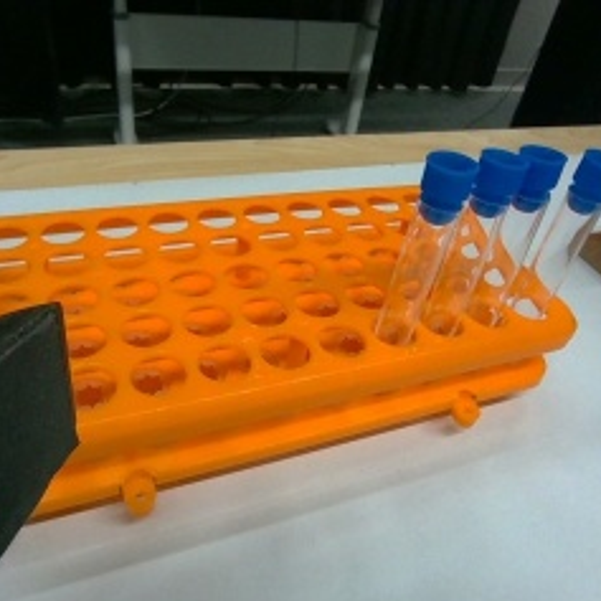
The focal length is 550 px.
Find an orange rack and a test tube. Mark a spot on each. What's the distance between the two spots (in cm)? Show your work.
Orange rack: pixel (216, 292), depth ≈ 21.7 cm
Test tube: pixel (452, 168), depth ≈ 16.8 cm
Difference across the image ≈ 8.7 cm
Depth difference = 21.7 - 16.8 = 4.9 cm
Distance = sqrt(difference across the image^2 + depth difference^2) = sqrt(8.7^2 + 4.9^2) = 10.0 cm
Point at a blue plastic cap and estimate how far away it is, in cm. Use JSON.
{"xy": [599, 171], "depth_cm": 19.1}
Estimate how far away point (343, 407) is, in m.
0.211
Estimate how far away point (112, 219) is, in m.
0.249
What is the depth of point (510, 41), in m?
2.534
